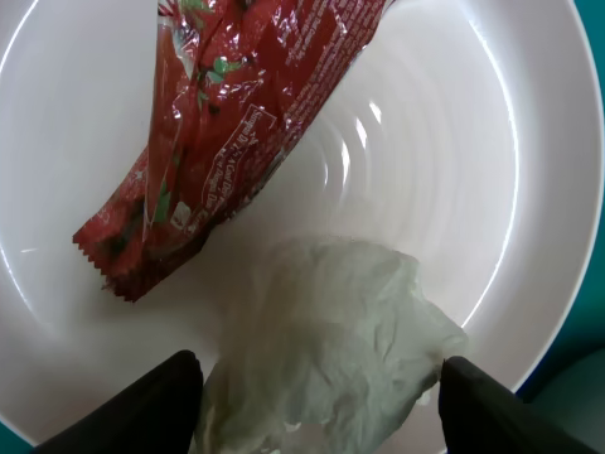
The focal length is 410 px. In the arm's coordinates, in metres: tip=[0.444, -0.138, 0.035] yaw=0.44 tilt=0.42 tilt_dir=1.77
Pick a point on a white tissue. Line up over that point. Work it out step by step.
White tissue: pixel (342, 341)
Where the gripper would land: (318, 373)
Error right in the picture: about 0.003 m
Error up in the picture: about 0.012 m
Picture right, in the arm's axes = (cos(yaw), sin(yaw)) = (cos(0.44), sin(0.44)) = (0.905, 0.426)
Picture up, in the arm's axes = (-sin(yaw), cos(yaw)) = (-0.426, 0.905)
Move = error right * picture right + error up * picture up = 0.003 * (0.905, 0.426) + 0.012 * (-0.426, 0.905) = (-0.002, 0.012) m
Target = tip + move = (0.444, -0.138) + (-0.002, 0.012) = (0.442, -0.126) m
Length of the move = sqrt((-0.002)^2 + 0.012^2) = 0.012 m
Lined up to begin with (within 0.02 m)? 0.012 < 0.02, so yes
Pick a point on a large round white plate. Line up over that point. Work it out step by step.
Large round white plate: pixel (443, 165)
Where the gripper would land: (318, 373)
Error right in the picture: about 0.041 m
Error up in the picture: about 0.052 m
Picture right, in the arm's axes = (cos(yaw), sin(yaw)) = (cos(0.44), sin(0.44)) = (0.905, 0.426)
Picture up, in the arm's axes = (-sin(yaw), cos(yaw)) = (-0.426, 0.905)
Move = error right * picture right + error up * picture up = 0.041 * (0.905, 0.426) + 0.052 * (-0.426, 0.905) = (0.015, 0.065) m
Target = tip + move = (0.444, -0.138) + (0.015, 0.065) = (0.459, -0.073) m
Length of the move = sqrt(0.015^2 + 0.065^2) = 0.067 m
Lined up to begin with (within 0.02 m)? 0.067 >= 0.02, so no
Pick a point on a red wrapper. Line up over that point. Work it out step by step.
Red wrapper: pixel (255, 56)
Where the gripper would land: (318, 373)
Error right in the picture: about -0.015 m
Error up in the picture: about 0.073 m
Picture right, in the arm's axes = (cos(yaw), sin(yaw)) = (cos(0.44), sin(0.44)) = (0.905, 0.426)
Picture up, in the arm's axes = (-sin(yaw), cos(yaw)) = (-0.426, 0.905)
Move = error right * picture right + error up * picture up = -0.015 * (0.905, 0.426) + 0.073 * (-0.426, 0.905) = (-0.045, 0.060) m
Target = tip + move = (0.444, -0.138) + (-0.045, 0.060) = (0.399, -0.078) m
Length of the move = sqrt((-0.045)^2 + 0.060^2) = 0.075 m
Lined up to begin with (within 0.02 m)? 0.075 >= 0.02, so no
